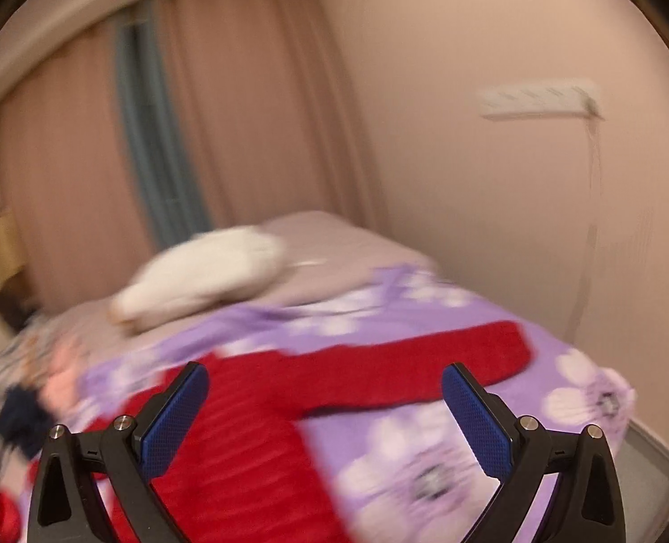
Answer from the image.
From this vantage point, how far off is the jacket @ (248, 434)? In centimeters, please. Roughly is fine. Answer in a sentence.
The jacket @ (248, 434) lies at roughly 35 centimetres from the camera.

From the camera, how far is the surface at (366, 521)? In centimeters, please. Roughly is fine. Answer in a sentence.
The camera sees the surface at (366, 521) at a depth of 21 centimetres.

Estimate the distance from the camera to the surface at (310, 172). In centimeters, please. Roughly is fine. Answer in a sentence.
The surface at (310, 172) has a depth from the camera of 136 centimetres.

delta depth the surface at (289, 418) vs the surface at (453, 366)? In centimeters, please. Roughly is fine. Answer in a sentence.
The range offset of the surface at (289, 418) beyond the surface at (453, 366) is 27 centimetres.

Pick the nearer of the surface at (207, 100) and the surface at (103, 337). Answer in a sentence.
Of the two, the surface at (207, 100) and the surface at (103, 337), the one nearest the camera is the surface at (103, 337).

